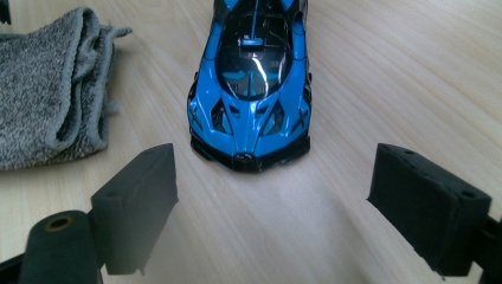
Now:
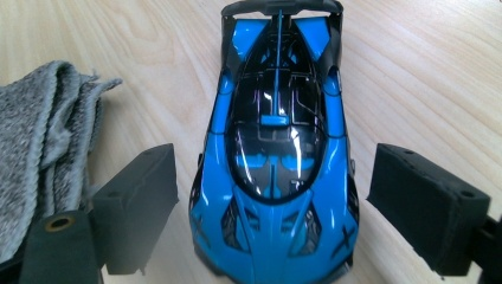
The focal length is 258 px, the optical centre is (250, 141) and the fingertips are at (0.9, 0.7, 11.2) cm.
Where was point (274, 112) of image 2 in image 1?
[252, 37]
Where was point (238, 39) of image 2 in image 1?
out of view
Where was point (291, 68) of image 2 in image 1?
[266, 11]
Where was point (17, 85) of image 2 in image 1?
[48, 27]
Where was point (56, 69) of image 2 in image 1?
[82, 11]
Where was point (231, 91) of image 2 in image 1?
[220, 32]
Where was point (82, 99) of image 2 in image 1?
[101, 38]
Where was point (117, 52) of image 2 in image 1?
[126, 15]
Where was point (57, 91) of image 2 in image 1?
[83, 28]
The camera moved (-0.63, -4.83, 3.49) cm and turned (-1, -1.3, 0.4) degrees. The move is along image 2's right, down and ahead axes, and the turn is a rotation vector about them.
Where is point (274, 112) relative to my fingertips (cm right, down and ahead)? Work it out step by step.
Match in image 1: (252, 37)
Lens distortion: small
With the camera's turn undone = (252, 37) rotated by (1, 1.3, -0.4) degrees = (257, 32)
Disparity in y = 32 - 112 = -80 px
Pixels from centre = 32 - 141 = -109 px
Depth = (focal length * move down - pixels from centre * move ahead) / disparity = (258 * (-4.83) - (-109) * 3.49) / (-80) = (-1246.14 - (-380.41)) / (-80) = -865.73 / (-80) = 10.8 cm
Right of the camera = (x - centre x) * depth / focal length = (274 - 250) * 10.8 / 258 = 1.0 cm
Down from the camera = (y - centre y) * depth / focal length = (112 - 141) * 10.8 / 258 = -1.2 cm
From the fingertips = (right, down, depth) - fingertips = (1.0, -1.2, 10.8) - (0.9, 0.7, 11.2) = (0.1, -1.9, -0.4) cm
Between the fingers? no
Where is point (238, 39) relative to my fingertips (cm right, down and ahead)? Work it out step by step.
Match in image 1: out of view, so can't triangulate
Depth by eye ≈ 13.8 cm
Right of the camera = (x - centre x) * depth / focal length = (238 - 250) * 13.8 / 258 = -0.6 cm
Down from the camera = (y - centre y) * depth / focal length = (39 - 141) * 13.8 / 258 = -5.5 cm
From the fingertips = (right, down, depth) - fingertips = (-0.6, -5.5, 13.8) - (0.9, 0.7, 11.2) = (-1.5, -6.2, 2.6) cm
Between the fingers? no
